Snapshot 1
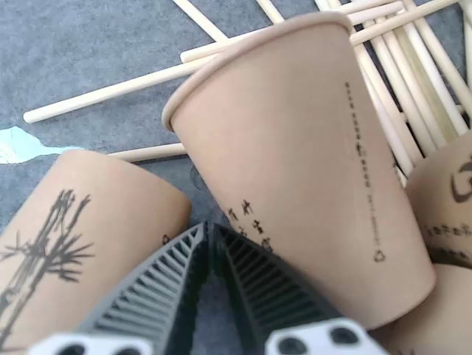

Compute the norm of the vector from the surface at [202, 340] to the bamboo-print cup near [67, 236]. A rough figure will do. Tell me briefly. Roughly 7 cm.
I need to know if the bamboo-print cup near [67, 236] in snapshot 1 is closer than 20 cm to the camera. yep
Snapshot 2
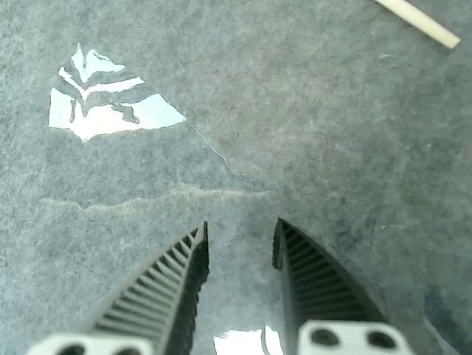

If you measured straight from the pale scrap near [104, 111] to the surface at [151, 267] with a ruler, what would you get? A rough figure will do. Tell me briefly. Roughly 11 cm in a straight line.
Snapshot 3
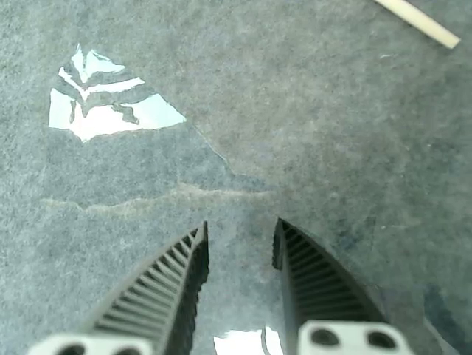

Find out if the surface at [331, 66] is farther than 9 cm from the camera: yep
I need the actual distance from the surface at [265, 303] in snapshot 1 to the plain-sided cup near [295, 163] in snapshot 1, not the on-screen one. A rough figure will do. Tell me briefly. About 4 cm.
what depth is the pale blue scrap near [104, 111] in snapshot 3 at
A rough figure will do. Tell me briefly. Roughly 18 cm from the viewpoint.
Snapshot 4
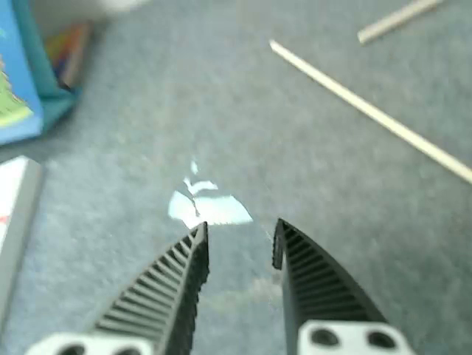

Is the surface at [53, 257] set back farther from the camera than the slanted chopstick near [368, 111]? yep
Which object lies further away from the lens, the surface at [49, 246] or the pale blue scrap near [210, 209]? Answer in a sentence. The farther one is the surface at [49, 246].
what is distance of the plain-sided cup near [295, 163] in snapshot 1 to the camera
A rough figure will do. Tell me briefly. 10 cm or so.
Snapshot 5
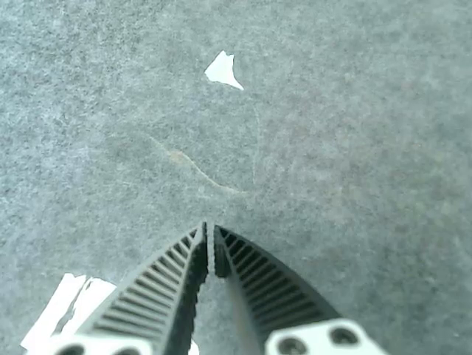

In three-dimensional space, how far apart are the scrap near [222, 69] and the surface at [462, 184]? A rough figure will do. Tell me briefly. About 12 cm, straight-line.
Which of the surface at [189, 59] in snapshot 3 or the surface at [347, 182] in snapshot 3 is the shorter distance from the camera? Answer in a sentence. The surface at [347, 182] in snapshot 3 is in front.
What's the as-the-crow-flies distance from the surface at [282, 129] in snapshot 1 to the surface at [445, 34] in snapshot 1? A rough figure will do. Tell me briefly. Estimated: 14 cm.
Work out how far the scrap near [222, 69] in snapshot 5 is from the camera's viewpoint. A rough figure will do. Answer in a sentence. I'd estimate 16 cm.
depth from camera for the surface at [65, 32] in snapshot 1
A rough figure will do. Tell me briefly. Maybe 18 cm.
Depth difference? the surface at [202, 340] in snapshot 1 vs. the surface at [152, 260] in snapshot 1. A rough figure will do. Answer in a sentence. The surface at [202, 340] in snapshot 1 is farther by 4 cm.
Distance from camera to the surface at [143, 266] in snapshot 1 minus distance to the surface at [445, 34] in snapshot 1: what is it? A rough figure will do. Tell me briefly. Roughly -8 cm.
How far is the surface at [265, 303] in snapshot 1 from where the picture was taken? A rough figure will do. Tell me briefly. Close to 8 cm.
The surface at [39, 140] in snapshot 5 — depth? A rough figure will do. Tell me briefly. About 16 cm from the camera.
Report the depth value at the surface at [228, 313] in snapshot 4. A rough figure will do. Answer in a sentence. It's 21 cm away.
